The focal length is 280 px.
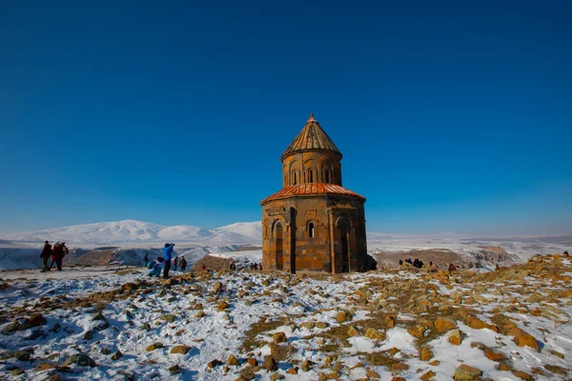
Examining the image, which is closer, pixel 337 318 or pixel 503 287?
pixel 337 318

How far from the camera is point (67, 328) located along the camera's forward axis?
20.7 ft

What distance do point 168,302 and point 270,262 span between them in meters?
8.06

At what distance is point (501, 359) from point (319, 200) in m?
11.2

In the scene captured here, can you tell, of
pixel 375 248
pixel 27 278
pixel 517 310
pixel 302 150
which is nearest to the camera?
pixel 517 310

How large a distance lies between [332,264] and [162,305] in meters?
9.04

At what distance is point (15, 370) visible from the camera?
180 inches

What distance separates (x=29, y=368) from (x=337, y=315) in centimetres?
634

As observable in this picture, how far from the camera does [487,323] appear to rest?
5.79m

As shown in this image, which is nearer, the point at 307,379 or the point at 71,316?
the point at 307,379

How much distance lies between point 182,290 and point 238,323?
122 inches

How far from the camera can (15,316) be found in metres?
6.77

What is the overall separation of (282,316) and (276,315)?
0.70ft

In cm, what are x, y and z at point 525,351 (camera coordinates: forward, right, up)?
(483, 409, -276)

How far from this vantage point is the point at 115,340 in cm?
618

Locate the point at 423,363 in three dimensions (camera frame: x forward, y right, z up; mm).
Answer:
(4820, 2345, -2946)

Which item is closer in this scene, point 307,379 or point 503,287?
point 307,379

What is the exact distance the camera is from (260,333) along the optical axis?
21.7 ft

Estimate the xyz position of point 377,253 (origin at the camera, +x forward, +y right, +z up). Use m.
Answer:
(49.75, 16.17, -11.14)

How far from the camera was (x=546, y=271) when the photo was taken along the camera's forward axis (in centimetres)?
1060

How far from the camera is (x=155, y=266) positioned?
12.7 meters

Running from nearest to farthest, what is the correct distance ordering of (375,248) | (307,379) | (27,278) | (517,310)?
(307,379) → (517,310) → (27,278) → (375,248)

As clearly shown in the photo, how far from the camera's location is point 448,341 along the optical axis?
5.36m
